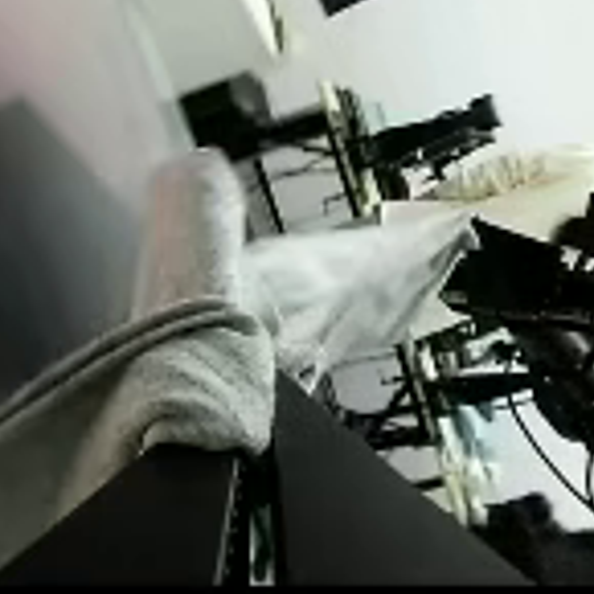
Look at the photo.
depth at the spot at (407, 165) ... 290 cm
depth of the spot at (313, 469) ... 13 cm
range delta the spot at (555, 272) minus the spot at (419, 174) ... -223 cm
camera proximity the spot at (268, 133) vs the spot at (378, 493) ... the spot at (378, 493)
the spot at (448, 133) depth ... 284 cm
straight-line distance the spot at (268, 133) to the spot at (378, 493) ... 290 cm
